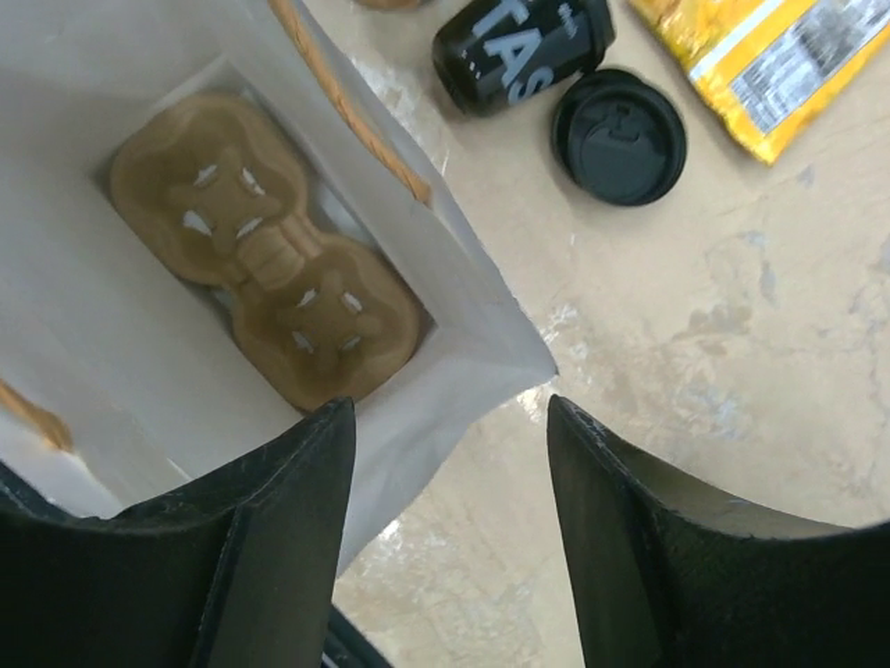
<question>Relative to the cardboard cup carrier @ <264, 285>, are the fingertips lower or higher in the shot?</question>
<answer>lower</answer>
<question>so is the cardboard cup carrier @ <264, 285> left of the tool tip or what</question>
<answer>yes</answer>
